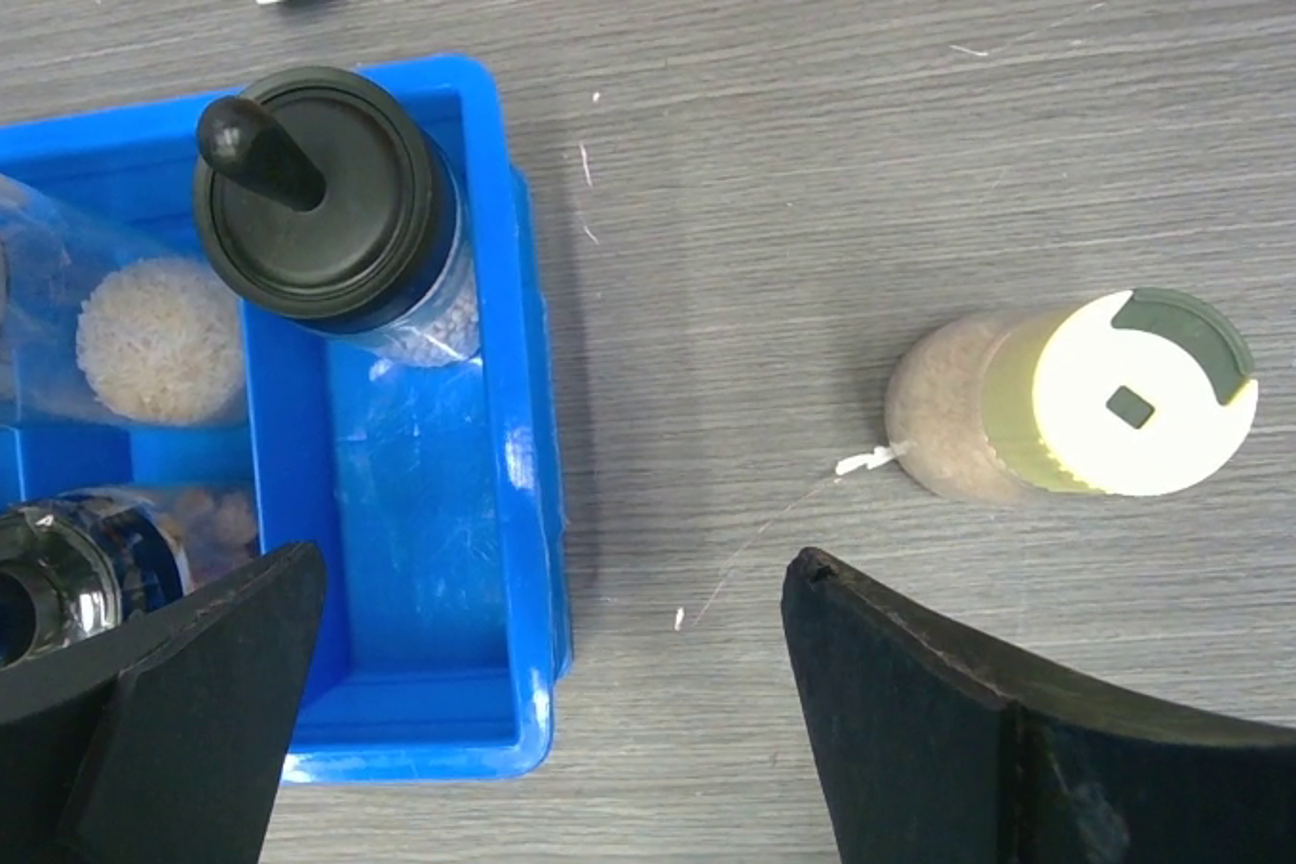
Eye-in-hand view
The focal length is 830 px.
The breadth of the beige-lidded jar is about 42 mm.
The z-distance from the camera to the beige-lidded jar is 183 mm.
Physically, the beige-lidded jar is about 108 mm in length.
